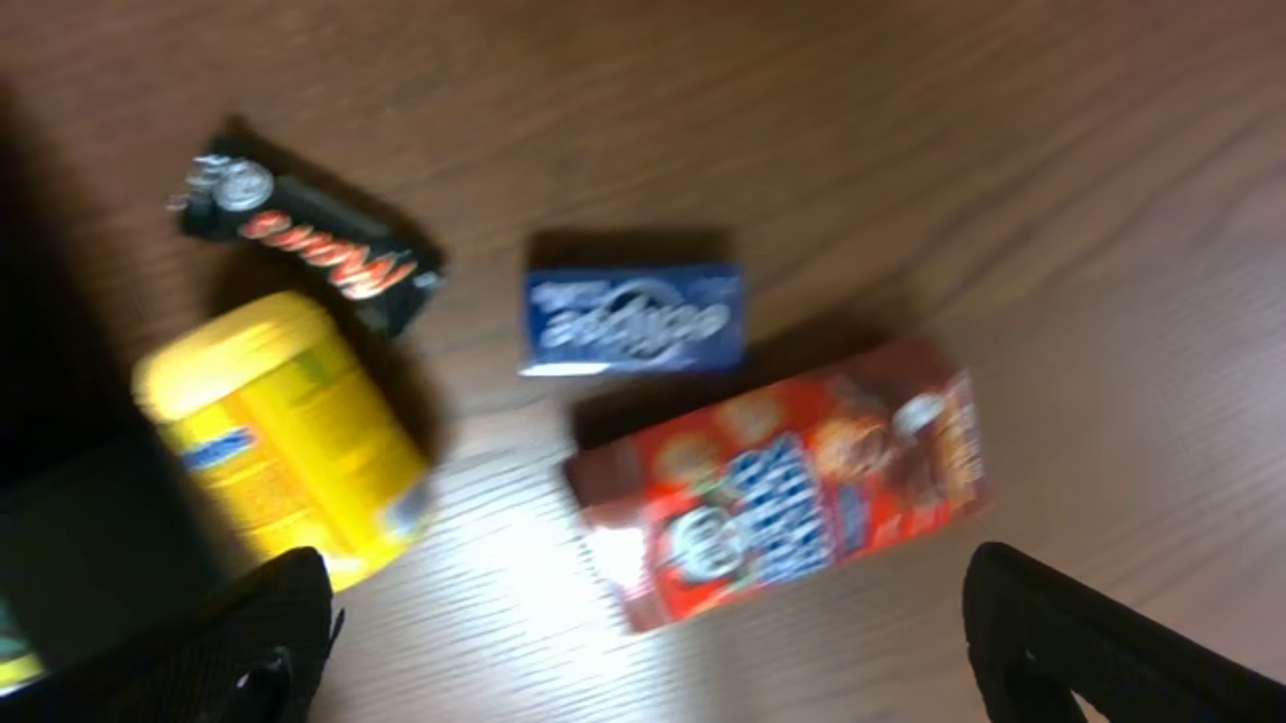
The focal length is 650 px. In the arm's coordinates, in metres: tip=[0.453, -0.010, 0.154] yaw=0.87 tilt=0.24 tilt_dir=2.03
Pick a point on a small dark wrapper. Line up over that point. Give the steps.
Small dark wrapper: pixel (248, 201)
Where the gripper would land: (599, 374)
Offset right in the picture ≈ -0.116 m
Offset up in the picture ≈ 0.059 m
Picture right, in the arm's axes = (cos(yaw), sin(yaw)) = (cos(0.87), sin(0.87)) = (0.645, 0.764)
Picture up, in the arm's axes = (-sin(yaw), cos(yaw)) = (-0.764, 0.645)
Move = offset right × picture right + offset up × picture up = -0.116 × (0.645, 0.764) + 0.059 × (-0.764, 0.645) = (-0.120, -0.051) m
Goal = tip + move = (0.453, -0.010) + (-0.120, -0.051) = (0.333, -0.061) m
Distance to move = √((-0.120)² + (-0.051)²) = 0.130 m
Lined up before the move (within 0.02 m)? 0.130 ≥ 0.02, so no
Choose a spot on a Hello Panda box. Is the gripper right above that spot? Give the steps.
Hello Panda box: pixel (818, 468)
Where the gripper would land: (599, 374)
Offset right in the picture ≈ 0.076 m
Offset up in the picture ≈ -0.031 m
Picture right, in the arm's axes = (cos(yaw), sin(yaw)) = (cos(0.87), sin(0.87)) = (0.645, 0.764)
Picture up, in the arm's axes = (-sin(yaw), cos(yaw)) = (-0.764, 0.645)
Move = offset right × picture right + offset up × picture up = 0.076 × (0.645, 0.764) + (-0.031) × (-0.764, 0.645) = (0.073, 0.038) m
Goal = tip + move = (0.453, -0.010) + (0.073, 0.038) = (0.526, 0.028) m
Distance to move = √(0.073² + 0.038²) = 0.082 m
Lined up (within 0.02 m)? 0.082 ≥ 0.02, so no
